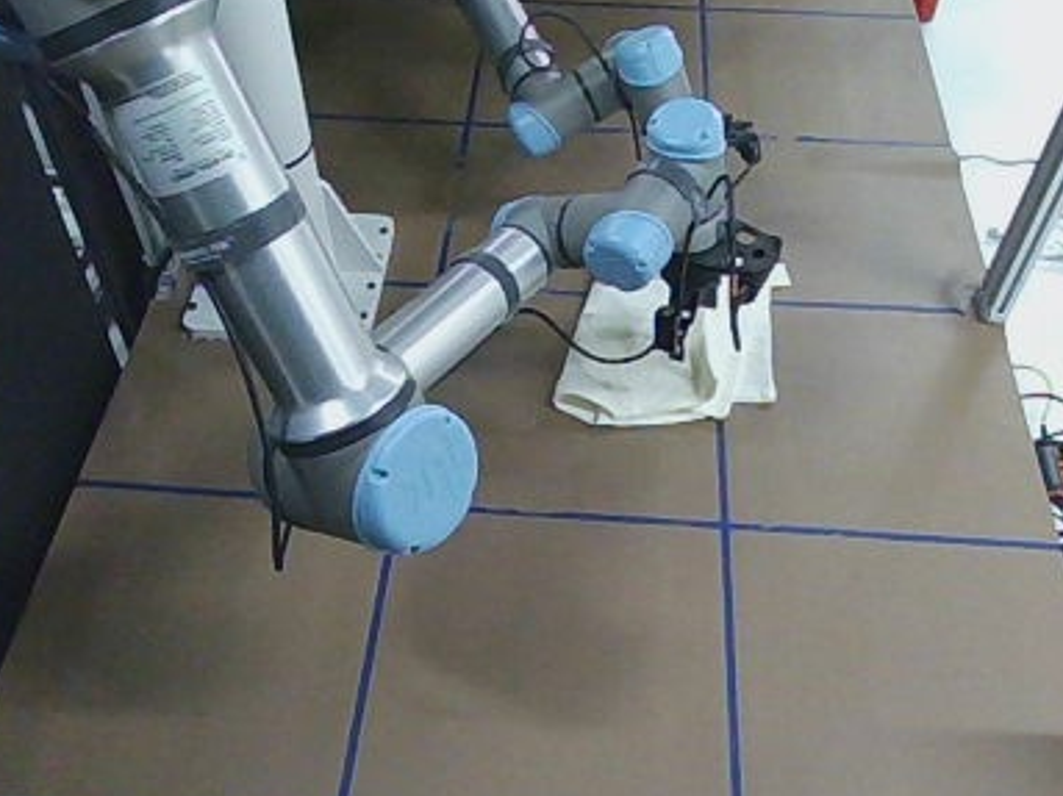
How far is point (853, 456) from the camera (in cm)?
129.9
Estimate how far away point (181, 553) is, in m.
1.21
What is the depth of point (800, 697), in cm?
110.4
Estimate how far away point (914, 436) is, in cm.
131.4
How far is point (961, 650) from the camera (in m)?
1.14
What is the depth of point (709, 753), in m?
1.07
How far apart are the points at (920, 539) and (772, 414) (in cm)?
25.0
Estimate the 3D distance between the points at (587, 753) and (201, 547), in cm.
52.3
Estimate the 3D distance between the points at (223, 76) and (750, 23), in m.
1.54
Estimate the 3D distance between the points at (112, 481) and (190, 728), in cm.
36.2
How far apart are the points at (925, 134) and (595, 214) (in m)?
0.98
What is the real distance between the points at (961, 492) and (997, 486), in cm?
4.6
